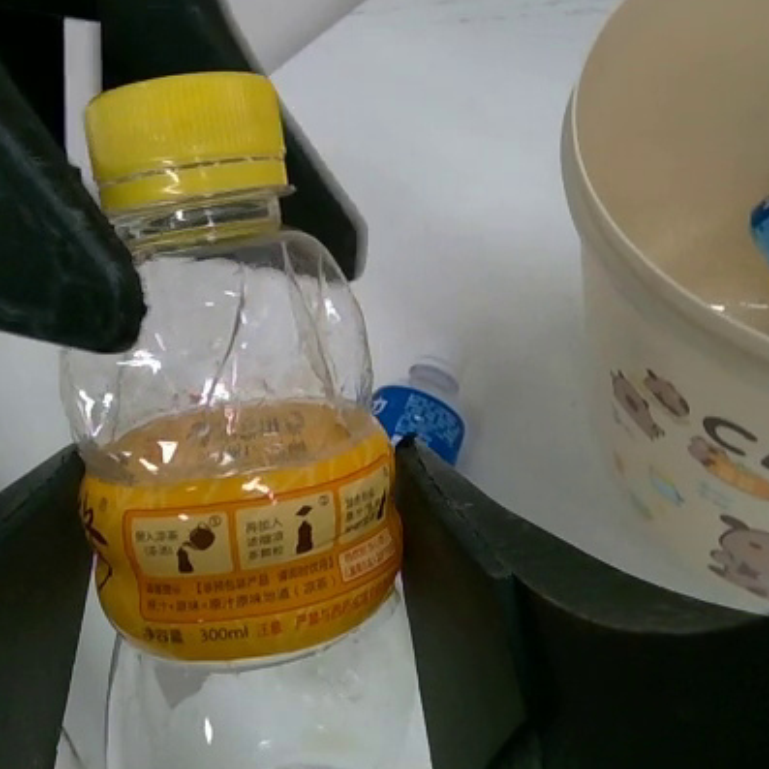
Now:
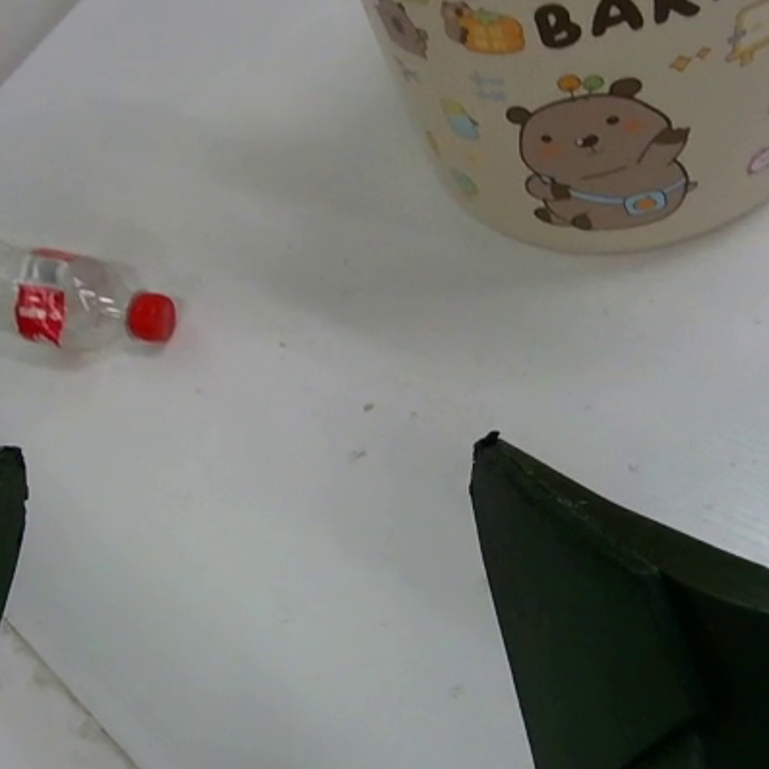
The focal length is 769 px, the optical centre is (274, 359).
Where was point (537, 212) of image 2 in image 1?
[712, 567]
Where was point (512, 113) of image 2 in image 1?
[727, 518]
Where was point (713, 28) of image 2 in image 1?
out of view
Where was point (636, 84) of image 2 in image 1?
out of view
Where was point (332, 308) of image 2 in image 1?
hidden
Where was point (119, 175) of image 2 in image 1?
hidden
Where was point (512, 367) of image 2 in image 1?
hidden
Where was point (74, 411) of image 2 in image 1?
hidden
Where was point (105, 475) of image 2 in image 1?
hidden
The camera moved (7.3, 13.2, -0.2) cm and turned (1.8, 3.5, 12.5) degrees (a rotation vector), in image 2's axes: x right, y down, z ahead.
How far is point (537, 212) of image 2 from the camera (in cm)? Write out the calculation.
Same point in image 1: (712, 567)
Lens distortion: small
Without the rotation = (712, 567) rotated by (-1.8, -3.5, -12.5) degrees = (691, 493)
Shift in y = 493 - 212 = 281 px
Pixels from centre = 493 - 359 = 134 px
Depth = (focal length * move down - pixels from centre * move ahead) / shift = (769 * 13.2 - 134 * (-0.2)) / 281 = (10150.8 - (-26.8)) / 281 = 10177.6 / 281 = 36.2 cm
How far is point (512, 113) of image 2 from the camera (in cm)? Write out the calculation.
Same point in image 1: (727, 518)
Lens distortion: small
Without the rotation = (727, 518) rotated by (-1.8, -3.5, -12.5) degrees = (693, 443)
Shift in y = 443 - 113 = 330 px
Pixels from centre = 443 - 359 = 84 px
Depth = (focal length * move down - pixels from centre * move ahead) / shift = (769 * 13.2 - 84 * (-0.2)) / 330 = (10150.8 - (-16.8)) / 330 = 10167.6 / 330 = 30.8 cm
